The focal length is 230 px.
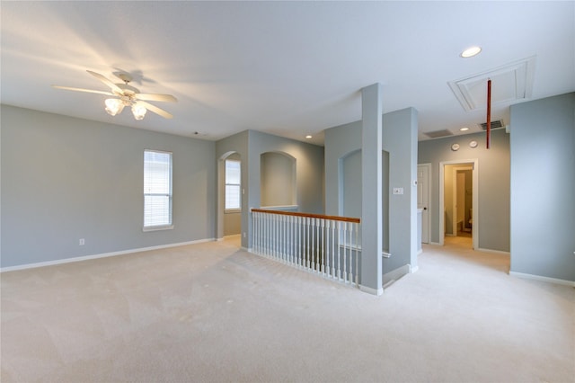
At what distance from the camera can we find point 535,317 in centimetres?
235

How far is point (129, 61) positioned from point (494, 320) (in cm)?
455

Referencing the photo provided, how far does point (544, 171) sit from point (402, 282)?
8.57ft

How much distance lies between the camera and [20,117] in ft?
12.6

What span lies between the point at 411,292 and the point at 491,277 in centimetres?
156

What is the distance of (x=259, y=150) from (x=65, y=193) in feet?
12.2

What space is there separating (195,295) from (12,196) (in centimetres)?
367

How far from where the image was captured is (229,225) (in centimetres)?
695

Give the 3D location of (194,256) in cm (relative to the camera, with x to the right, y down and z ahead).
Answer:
(-185, 130, 463)

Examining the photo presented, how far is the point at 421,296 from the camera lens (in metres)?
2.86

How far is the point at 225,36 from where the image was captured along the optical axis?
2.06 metres

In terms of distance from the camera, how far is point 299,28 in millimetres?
1957

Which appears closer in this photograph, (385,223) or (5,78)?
(5,78)

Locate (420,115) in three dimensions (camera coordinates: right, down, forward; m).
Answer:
(2.35, -1.34, 4.09)

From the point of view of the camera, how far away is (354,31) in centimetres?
199

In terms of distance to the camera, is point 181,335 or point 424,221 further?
point 424,221

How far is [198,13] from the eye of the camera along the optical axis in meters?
1.80

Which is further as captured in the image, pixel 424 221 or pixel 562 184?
pixel 424 221

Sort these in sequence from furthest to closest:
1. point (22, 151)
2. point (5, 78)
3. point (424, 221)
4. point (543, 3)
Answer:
point (424, 221), point (22, 151), point (5, 78), point (543, 3)

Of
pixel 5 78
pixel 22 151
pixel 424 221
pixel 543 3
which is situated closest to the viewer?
pixel 543 3

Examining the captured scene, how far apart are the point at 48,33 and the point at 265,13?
6.25ft

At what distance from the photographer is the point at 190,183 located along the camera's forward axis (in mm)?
5820

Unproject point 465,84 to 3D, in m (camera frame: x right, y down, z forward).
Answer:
(2.24, -1.33, 2.92)
